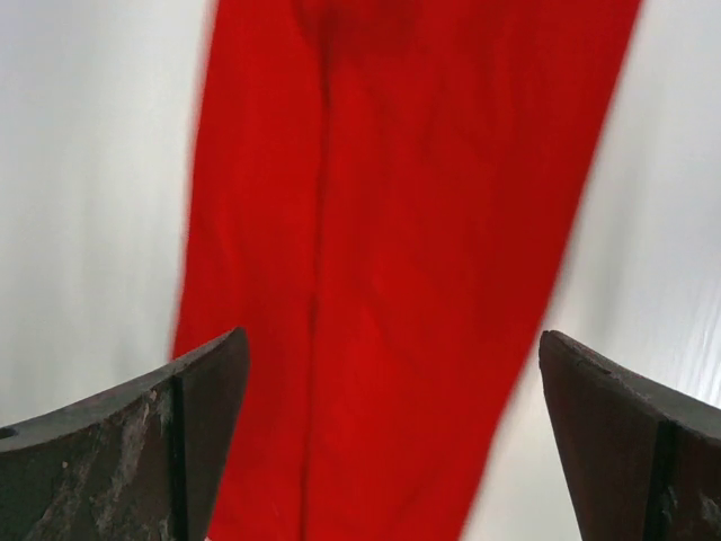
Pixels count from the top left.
(1) I want the depth gap: how far behind the spot at <635, 428> is the spot at <281, 315>? Tell me briefly.
Solution: Around 240 millimeters, I think.
(2) farther from camera: the spot at <2, 123> or the spot at <368, 109>? Tell me briefly.
Solution: The spot at <2, 123>, by depth.
(3) Checking: how far is the spot at <2, 123> from the spot at <81, 33>? Tell me briefly.
Solution: I get 134 millimeters.
(4) Q: distance between the spot at <386, 142> and the spot at <368, 109>? Tell me briefly.
Solution: ~23 millimeters
(5) Pick the farther one: the spot at <81, 33> or the spot at <379, 382>. Tell me briefly.
Solution: Looks like the spot at <81, 33>.
(6) I want to know how far the spot at <386, 142> is from the camera. Tell me briefly.
Solution: I'd estimate 280 millimeters.
(7) Please estimate how far the spot at <281, 315> lies from the spot at <635, 428>. Tell me briefly.
Solution: Somewhere around 261 millimeters.
